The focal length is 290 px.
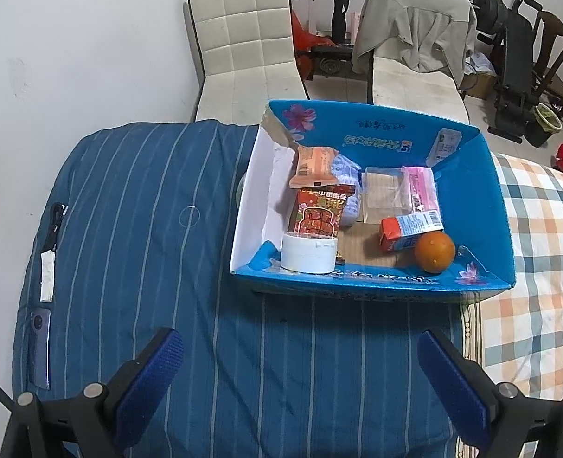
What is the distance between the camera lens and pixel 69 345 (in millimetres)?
331

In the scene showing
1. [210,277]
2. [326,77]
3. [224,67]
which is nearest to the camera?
[210,277]

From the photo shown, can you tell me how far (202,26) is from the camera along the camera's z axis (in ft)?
2.822

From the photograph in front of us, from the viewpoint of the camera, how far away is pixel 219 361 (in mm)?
320

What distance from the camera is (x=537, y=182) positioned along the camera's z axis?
389 mm

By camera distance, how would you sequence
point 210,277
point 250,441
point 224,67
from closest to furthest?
point 250,441 → point 210,277 → point 224,67

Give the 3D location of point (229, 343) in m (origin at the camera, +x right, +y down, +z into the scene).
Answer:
(-0.066, 0.140, 0.330)

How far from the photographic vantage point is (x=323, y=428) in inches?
10.91

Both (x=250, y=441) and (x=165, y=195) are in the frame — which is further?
(x=165, y=195)

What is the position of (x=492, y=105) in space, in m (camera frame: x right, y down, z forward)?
(1.435, -0.887, 1.434)

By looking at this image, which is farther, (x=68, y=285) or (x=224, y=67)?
(x=224, y=67)

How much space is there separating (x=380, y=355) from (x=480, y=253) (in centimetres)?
18.6

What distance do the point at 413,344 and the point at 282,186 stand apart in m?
0.275

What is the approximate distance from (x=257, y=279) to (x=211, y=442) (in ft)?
0.737

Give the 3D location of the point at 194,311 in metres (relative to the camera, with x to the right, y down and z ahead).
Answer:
(-0.114, 0.106, 0.349)

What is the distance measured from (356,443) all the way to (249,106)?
0.992 meters

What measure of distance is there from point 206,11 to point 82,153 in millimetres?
734

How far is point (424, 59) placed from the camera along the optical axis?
956 millimetres

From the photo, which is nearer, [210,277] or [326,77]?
[210,277]

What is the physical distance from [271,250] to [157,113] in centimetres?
74.8

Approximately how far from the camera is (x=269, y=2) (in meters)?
0.807

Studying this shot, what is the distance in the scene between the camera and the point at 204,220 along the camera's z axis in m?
0.401

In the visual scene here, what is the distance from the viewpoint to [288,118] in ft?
1.255
